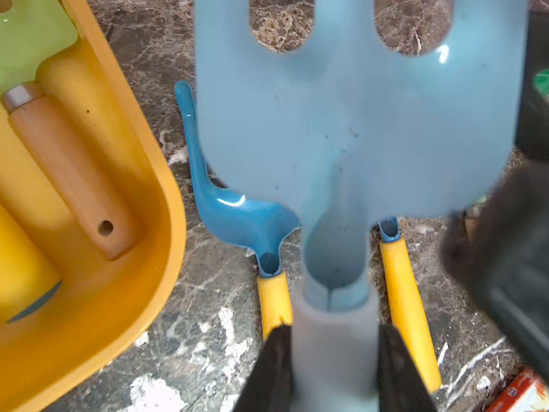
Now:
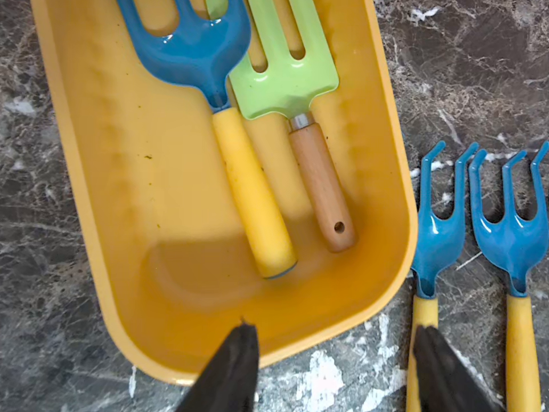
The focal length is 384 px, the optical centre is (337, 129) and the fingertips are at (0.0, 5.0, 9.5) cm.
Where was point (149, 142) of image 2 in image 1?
out of view
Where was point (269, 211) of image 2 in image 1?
out of view
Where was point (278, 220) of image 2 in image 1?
[14, 239]
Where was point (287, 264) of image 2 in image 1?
[34, 294]
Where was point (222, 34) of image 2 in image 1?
out of view
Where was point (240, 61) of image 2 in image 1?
out of view
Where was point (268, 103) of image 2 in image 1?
out of view
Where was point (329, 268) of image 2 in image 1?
[117, 277]
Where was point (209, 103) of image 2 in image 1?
out of view
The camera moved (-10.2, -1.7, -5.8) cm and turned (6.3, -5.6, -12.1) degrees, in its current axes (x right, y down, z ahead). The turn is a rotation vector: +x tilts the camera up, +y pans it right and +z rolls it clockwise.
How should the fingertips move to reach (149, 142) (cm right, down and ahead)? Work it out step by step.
Match in image 1: out of view, so can't triangulate
Depth by eye ≈ 23.6 cm
Right of the camera = (x − centre x) × depth / focal length = (149 − 337) × 23.6 / 384 = -11.6 cm
Down from the camera = (y − centre y) × depth / focal length = (142 − 129) × 23.6 / 384 = 0.8 cm
From the fingertips = (right, down, depth) − fingertips = (-11.6, 0.8, 23.6) − (0.0, 5.0, 9.5) = (-11.6, -4.2, 14.1) cm
Between the fingers? no
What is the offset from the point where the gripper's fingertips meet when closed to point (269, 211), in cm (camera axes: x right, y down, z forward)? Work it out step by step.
Match in image 1: out of view, so can't triangulate
Depth by eye ≈ 23.8 cm
Right of the camera ≈ -4.2 cm
Down from the camera ≈ 4.8 cm
From the fingertips = (right, down, depth) − fingertips = (-4.2, 4.8, 23.8) − (0.0, 5.0, 9.5) = (-4.2, -0.2, 14.3) cm
Between the fingers? no
